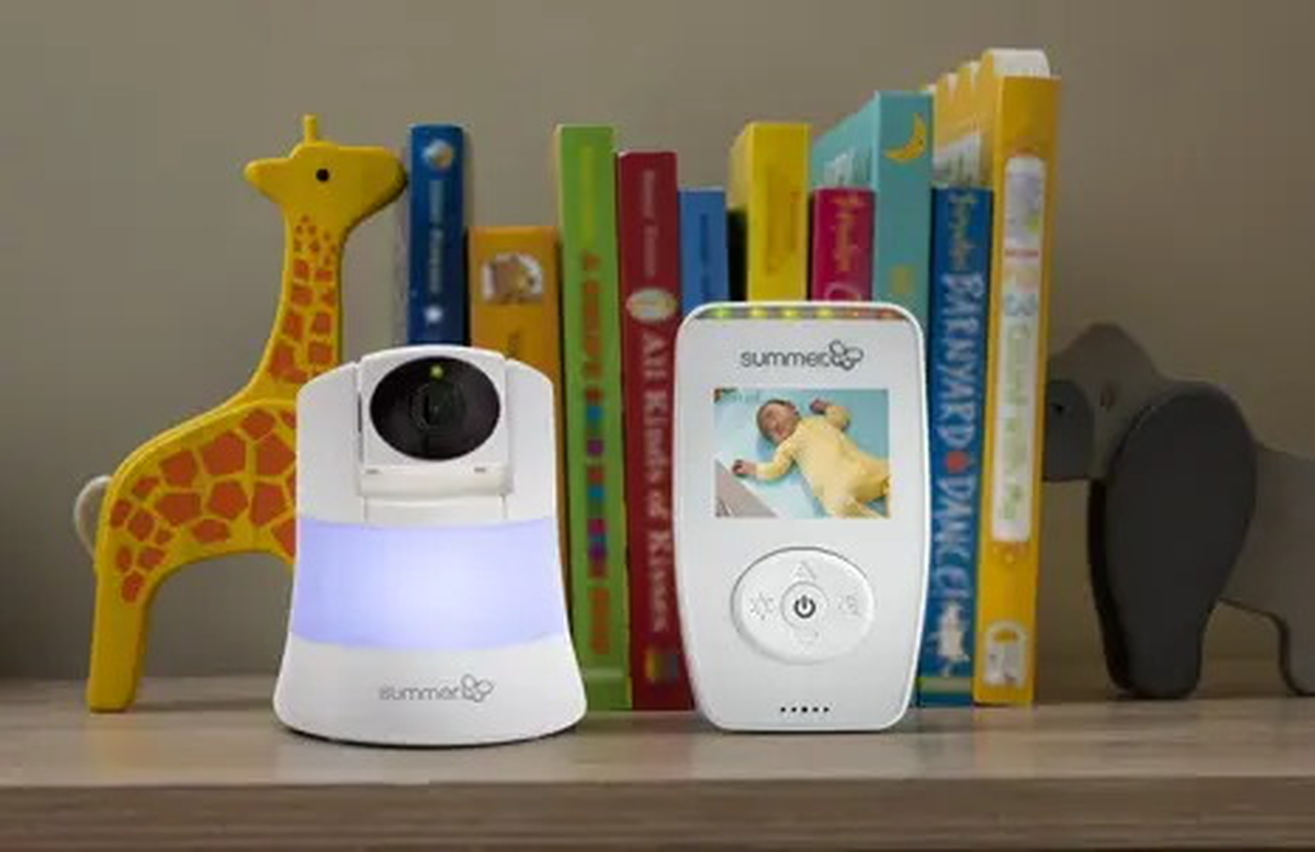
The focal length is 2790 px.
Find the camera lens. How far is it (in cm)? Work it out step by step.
Location: (435, 410)
Edge pixels: (371, 410), (500, 407)
Apparent span = √((500 − 371)² + (410 − 407)²) = 129 px
True span ≈ 3.6 cm
Distance from the camera = focal length × true span / apparent span = 2790 × 3.6 / 129 = 77.9 cm
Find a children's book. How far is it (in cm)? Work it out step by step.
Location: (1017, 339)
Edge pixels: (1006, 52), (1011, 701)
Apparent span = √((1011 − 1006)² + (701 − 52)²) = 649 px
True span ≈ 19.5 cm
Distance from the camera = focal length × true span / apparent span = 2790 × 19.5 / 649 = 83.8 cm
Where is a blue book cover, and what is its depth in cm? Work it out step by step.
Location: (958, 441)
Edge pixels: (941, 706), (963, 193)
Apparent span = √((963 − 941)² + (706 − 193)²) = 513 px
True span ≈ 15.4 cm
Distance from the camera = focal length × true span / apparent span = 2790 × 15.4 / 513 = 83.8 cm
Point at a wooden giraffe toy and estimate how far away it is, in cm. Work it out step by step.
Location: (244, 433)
Edge pixels: (91, 709), (368, 150)
Apparent span = √((368 − 91)² + (709 − 150)²) = 624 px
True span ≈ 18.6 cm
Distance from the camera = focal length × true span / apparent span = 2790 × 18.6 / 624 = 83.2 cm
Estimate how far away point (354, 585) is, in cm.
77.6
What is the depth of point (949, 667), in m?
0.837
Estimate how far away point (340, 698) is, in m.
0.767
